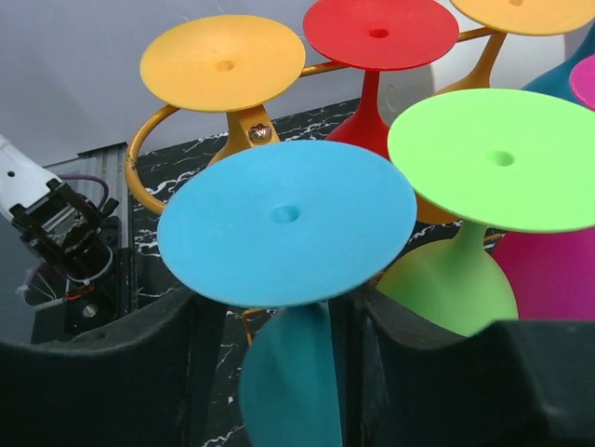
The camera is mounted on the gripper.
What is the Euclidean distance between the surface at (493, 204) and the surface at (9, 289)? about 0.638 m
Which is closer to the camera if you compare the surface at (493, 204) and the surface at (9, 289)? the surface at (493, 204)
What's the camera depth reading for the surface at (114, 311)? about 0.478 m
